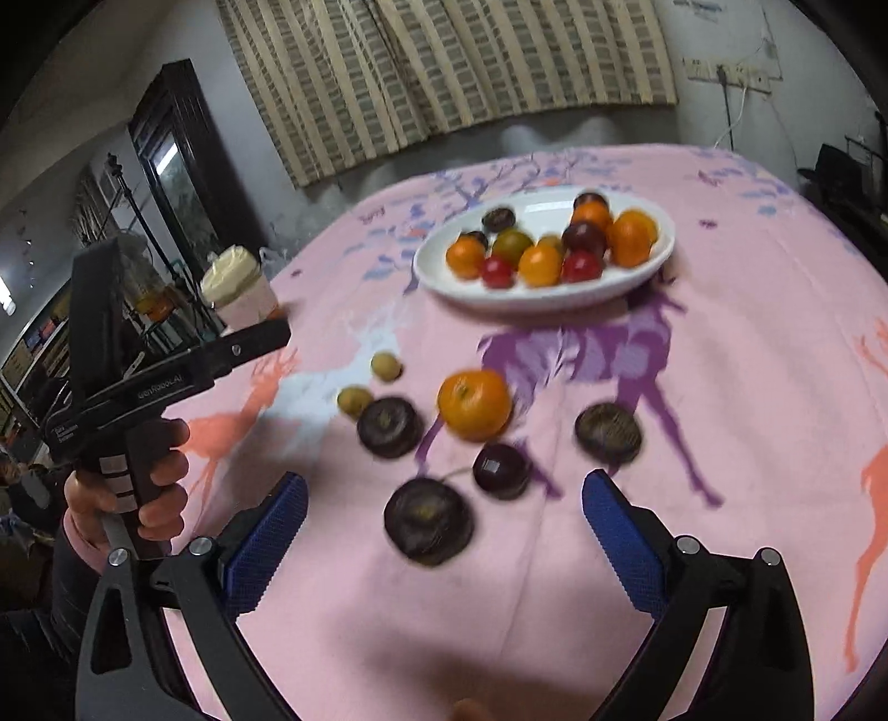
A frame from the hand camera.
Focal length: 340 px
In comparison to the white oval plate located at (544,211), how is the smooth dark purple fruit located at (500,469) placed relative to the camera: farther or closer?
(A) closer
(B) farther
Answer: (A) closer
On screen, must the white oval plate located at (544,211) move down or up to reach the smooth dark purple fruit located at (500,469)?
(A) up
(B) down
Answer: (B) down
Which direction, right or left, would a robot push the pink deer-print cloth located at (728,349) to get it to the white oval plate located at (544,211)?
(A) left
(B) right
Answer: (A) left
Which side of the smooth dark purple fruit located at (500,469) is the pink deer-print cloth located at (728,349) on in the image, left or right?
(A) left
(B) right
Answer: (B) right
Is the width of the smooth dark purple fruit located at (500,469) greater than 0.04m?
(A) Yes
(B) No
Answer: (B) No
